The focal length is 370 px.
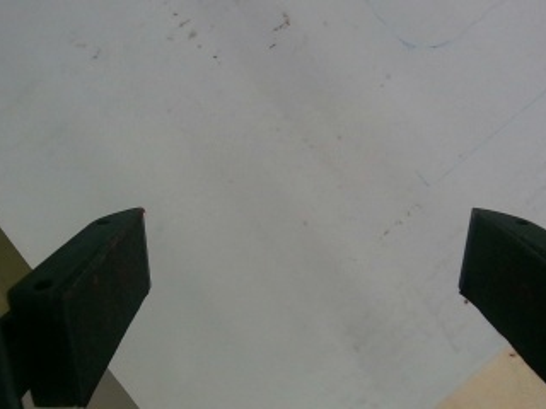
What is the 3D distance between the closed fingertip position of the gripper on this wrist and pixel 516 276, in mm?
56

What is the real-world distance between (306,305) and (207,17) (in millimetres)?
214

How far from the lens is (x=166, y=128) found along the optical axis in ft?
0.84

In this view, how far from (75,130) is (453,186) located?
0.27 meters

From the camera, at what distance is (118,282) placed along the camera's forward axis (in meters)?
0.08

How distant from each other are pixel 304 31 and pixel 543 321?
24.4 cm

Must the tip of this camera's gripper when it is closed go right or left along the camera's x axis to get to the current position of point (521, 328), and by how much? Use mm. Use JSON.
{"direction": "right", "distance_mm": 45}

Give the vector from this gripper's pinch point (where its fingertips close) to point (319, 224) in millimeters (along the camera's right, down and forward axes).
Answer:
(25, 7, 146)

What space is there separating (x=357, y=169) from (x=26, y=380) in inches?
9.06

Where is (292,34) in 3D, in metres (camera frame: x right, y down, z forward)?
(0.014, -0.121, 0.264)

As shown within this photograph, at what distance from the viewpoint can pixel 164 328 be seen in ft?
0.82

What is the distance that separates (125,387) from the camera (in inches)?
9.63

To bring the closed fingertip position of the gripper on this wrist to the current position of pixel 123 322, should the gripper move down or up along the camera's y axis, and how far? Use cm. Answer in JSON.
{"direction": "down", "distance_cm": 2.0}

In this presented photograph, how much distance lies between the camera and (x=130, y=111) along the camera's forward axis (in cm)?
25.5

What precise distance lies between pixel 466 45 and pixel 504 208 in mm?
122

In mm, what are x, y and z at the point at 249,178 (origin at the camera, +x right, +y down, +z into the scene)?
(-16, -18, 257)

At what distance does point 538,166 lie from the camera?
269 millimetres

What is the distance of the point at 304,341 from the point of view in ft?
0.83

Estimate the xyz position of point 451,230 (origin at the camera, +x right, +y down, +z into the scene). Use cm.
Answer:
(12.6, 1.9, 26.3)

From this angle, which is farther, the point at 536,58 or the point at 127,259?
the point at 536,58

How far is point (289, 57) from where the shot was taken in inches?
10.36

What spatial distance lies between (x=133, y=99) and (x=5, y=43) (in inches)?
3.80

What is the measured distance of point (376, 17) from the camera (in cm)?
26.8
